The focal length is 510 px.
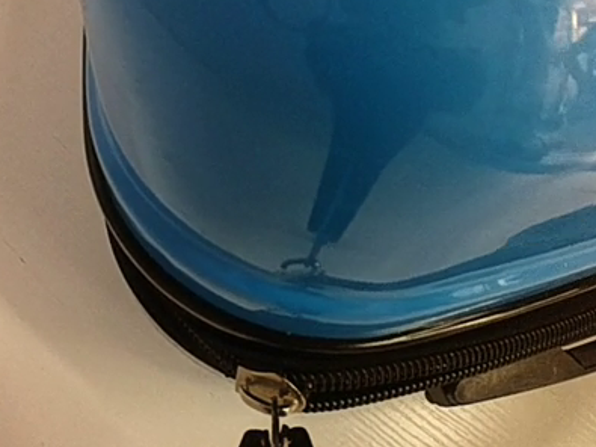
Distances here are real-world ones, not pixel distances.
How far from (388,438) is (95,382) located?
5.54 inches

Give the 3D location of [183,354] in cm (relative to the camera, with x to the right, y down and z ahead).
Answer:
(-5.4, 6.2, 23.4)

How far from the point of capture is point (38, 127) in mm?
268

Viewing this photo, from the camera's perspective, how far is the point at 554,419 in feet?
0.798

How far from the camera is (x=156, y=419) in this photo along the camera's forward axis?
220 millimetres

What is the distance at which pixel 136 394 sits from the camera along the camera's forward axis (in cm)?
22.3

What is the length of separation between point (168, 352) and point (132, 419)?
0.036 meters

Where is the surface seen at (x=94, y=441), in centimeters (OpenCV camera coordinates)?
(-9.3, 10.2, 21.1)

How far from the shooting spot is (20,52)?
11.31 inches

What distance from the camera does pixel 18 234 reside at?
243 mm

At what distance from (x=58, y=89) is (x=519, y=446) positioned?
0.330m

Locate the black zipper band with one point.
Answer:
(488, 354)

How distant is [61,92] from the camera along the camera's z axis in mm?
279

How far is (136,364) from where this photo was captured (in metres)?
0.228
